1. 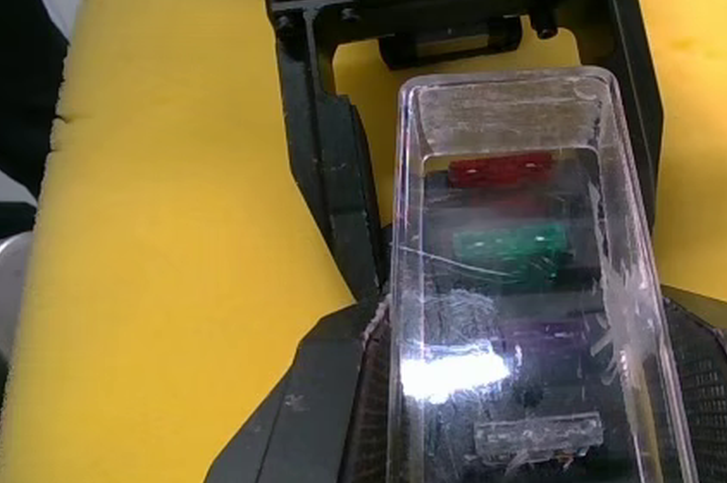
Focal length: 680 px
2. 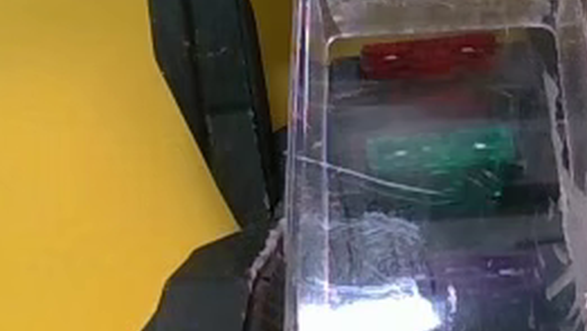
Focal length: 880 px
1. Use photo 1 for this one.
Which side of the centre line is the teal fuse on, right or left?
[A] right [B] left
A
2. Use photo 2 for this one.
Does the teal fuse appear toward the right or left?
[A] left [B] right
B
